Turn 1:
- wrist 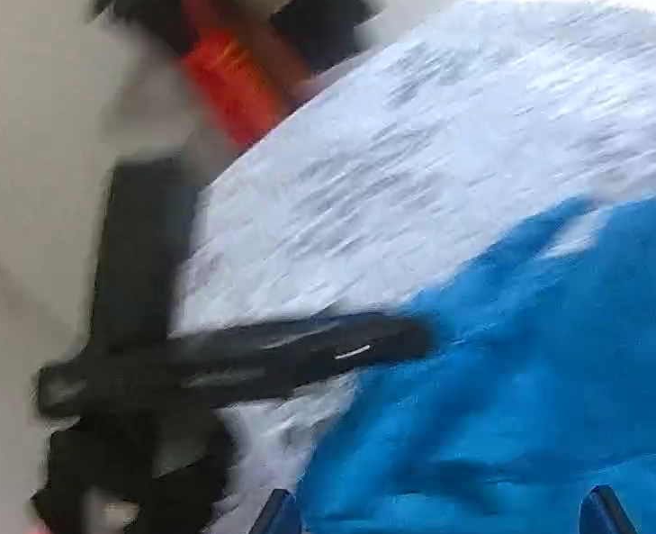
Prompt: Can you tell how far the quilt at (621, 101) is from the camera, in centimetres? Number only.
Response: 44.6

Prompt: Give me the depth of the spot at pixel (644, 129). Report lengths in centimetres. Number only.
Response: 40.5

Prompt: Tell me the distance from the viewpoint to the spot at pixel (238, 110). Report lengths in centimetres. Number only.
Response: 128.9

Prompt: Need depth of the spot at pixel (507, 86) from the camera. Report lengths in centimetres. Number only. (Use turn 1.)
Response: 55.1

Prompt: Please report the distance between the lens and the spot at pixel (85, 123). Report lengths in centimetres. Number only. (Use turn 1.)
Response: 132.9

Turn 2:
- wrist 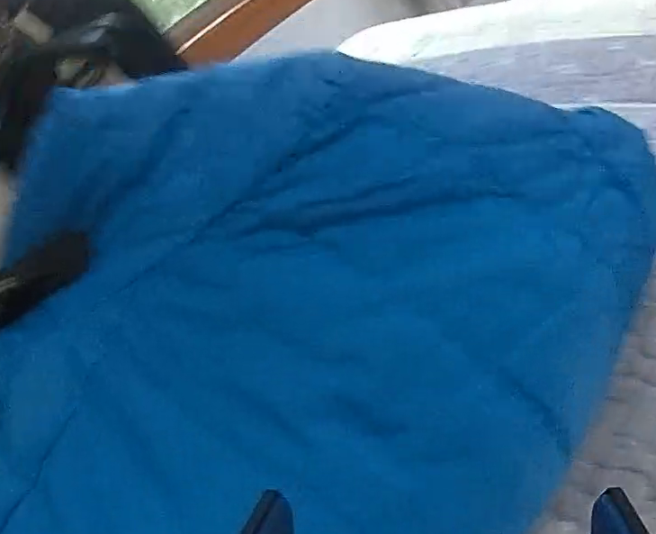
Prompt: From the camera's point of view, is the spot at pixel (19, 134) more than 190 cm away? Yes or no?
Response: No

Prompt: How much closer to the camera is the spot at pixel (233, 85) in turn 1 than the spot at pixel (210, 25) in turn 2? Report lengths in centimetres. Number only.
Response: 45.8

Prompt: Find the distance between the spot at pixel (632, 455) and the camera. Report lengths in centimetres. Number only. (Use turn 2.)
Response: 22.1

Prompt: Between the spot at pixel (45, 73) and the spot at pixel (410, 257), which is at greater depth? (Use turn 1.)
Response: spot at pixel (45, 73)

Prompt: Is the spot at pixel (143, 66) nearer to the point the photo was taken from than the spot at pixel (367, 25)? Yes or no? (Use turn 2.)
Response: Yes

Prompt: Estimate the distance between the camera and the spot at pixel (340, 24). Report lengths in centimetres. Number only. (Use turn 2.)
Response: 197.9

